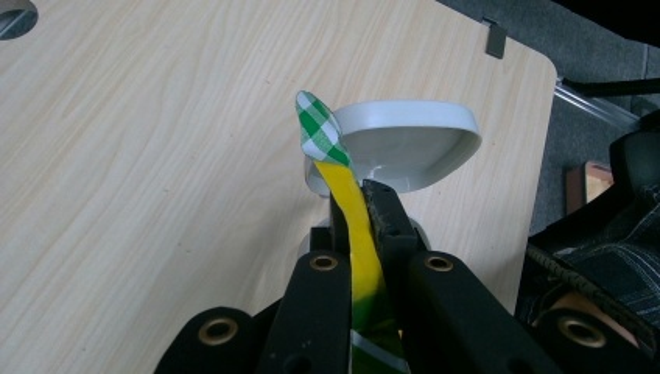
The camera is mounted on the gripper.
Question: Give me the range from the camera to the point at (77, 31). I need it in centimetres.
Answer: 30.1

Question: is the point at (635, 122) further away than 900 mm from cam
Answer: Yes

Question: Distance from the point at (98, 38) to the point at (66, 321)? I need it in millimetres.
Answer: 240

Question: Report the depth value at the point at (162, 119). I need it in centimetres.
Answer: 29.1

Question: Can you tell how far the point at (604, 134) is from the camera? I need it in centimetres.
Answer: 120.8

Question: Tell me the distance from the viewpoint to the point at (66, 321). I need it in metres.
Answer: 0.235

